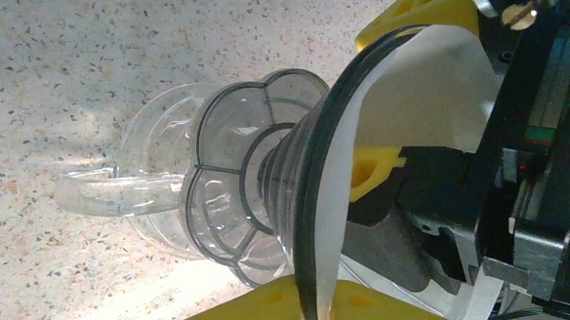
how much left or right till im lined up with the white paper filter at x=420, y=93 right by 3.1 cm
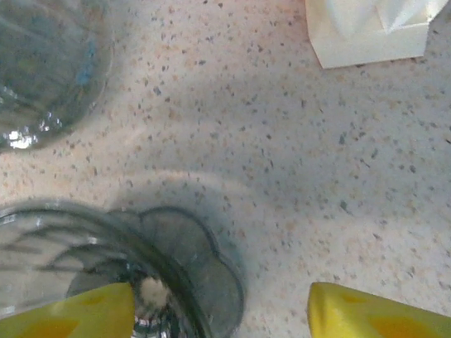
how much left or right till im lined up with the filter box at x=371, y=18 right by 6.4 cm
